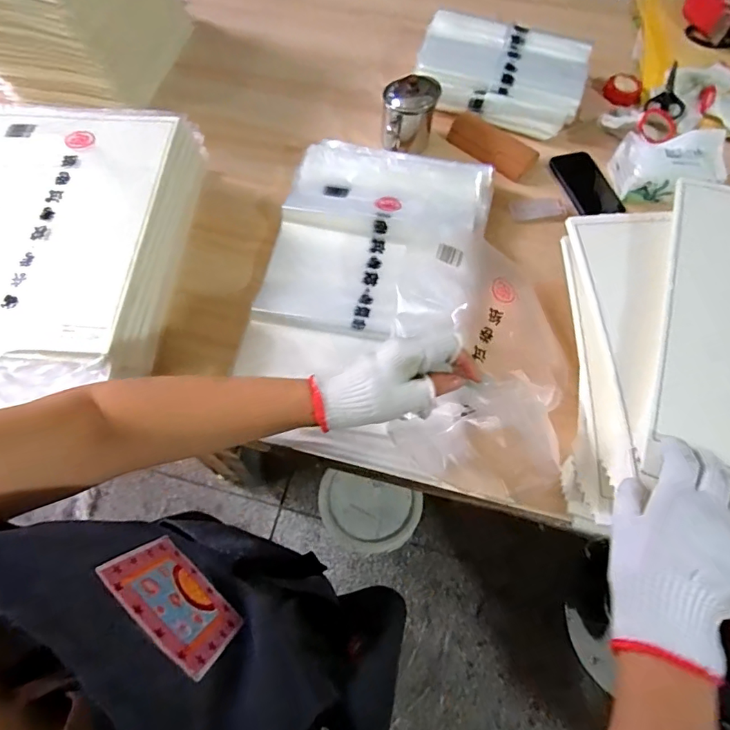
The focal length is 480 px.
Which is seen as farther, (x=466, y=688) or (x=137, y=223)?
(x=466, y=688)

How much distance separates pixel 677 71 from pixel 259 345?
94.8 cm

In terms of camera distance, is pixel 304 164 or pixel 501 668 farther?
pixel 501 668

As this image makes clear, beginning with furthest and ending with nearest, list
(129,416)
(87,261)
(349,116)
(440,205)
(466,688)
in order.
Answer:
(466,688), (349,116), (440,205), (87,261), (129,416)

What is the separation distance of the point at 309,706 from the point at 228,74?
3.376 feet

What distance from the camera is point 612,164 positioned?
815 millimetres

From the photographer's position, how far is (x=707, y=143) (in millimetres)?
747

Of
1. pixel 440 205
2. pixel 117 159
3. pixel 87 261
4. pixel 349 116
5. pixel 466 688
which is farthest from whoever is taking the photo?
pixel 466 688

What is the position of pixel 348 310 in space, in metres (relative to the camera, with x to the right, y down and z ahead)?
(-0.023, -0.076, 0.665)

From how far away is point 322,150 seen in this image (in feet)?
2.616

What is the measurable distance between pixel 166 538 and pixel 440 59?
0.898 metres

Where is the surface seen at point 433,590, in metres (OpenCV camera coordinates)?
(0.184, 0.609, 1.282)

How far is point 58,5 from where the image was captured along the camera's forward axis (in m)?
0.658

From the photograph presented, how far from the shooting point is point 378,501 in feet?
3.895

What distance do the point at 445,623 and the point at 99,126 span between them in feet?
4.283

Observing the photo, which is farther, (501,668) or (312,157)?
(501,668)

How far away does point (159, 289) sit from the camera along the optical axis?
2.001ft

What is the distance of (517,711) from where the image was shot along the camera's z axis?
117.3cm

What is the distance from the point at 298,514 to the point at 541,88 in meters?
1.166

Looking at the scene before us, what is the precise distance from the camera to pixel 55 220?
59.4 centimetres

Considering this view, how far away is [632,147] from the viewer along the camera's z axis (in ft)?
2.564

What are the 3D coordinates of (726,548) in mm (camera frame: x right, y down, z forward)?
(234, 119, 310)

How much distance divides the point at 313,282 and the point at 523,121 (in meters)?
0.496
